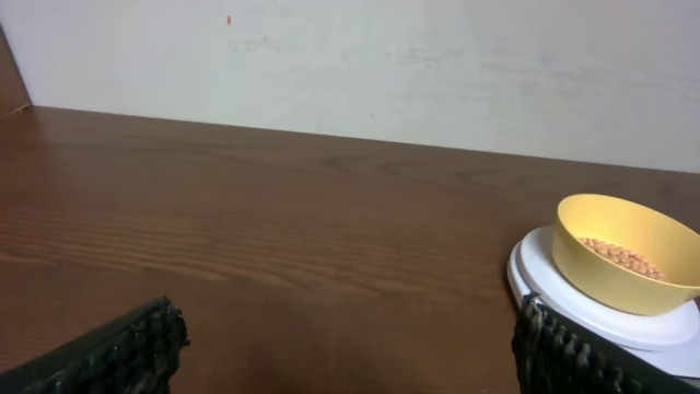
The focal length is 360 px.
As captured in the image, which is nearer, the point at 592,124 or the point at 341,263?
the point at 341,263

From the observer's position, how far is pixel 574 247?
0.278 m

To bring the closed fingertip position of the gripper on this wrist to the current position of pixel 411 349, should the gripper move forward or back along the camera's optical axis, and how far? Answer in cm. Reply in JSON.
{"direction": "forward", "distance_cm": 18.0}

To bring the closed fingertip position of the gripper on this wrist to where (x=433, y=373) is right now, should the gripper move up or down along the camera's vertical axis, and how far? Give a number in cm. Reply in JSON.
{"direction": "down", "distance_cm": 9.6}

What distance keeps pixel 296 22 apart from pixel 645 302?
20.50 inches

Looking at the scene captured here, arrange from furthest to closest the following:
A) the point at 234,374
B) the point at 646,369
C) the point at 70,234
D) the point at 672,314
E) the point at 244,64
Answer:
the point at 244,64 → the point at 70,234 → the point at 672,314 → the point at 234,374 → the point at 646,369

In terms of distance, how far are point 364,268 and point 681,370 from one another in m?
0.249

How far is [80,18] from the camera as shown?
527mm

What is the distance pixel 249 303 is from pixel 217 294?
3.0 cm

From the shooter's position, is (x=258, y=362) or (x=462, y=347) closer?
(x=258, y=362)

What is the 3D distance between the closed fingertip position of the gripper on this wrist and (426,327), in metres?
0.221

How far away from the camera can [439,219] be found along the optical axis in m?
0.428

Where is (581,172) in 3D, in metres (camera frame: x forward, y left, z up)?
(0.585, -0.380, 0.042)

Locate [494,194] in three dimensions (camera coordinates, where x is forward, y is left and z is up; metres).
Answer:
(0.492, -0.197, 0.005)

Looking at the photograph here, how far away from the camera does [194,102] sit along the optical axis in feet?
1.942

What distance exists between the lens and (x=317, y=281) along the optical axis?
32.5 cm

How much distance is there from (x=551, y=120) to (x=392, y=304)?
46.4 centimetres

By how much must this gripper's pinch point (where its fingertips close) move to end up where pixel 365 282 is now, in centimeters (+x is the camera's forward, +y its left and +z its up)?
(23.6, -1.3, -4.5)

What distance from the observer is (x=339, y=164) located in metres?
0.524

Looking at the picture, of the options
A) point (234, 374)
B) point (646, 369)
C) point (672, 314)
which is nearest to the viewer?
point (646, 369)

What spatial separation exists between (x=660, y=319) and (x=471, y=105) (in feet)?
1.304

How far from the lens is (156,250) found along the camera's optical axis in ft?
1.115

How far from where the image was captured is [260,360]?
25.6cm

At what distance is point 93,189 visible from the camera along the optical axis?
413 millimetres

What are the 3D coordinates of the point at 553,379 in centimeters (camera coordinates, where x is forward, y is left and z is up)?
(8.3, -4.7, -4.3)

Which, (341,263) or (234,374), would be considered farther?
(341,263)

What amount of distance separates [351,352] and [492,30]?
0.488 meters
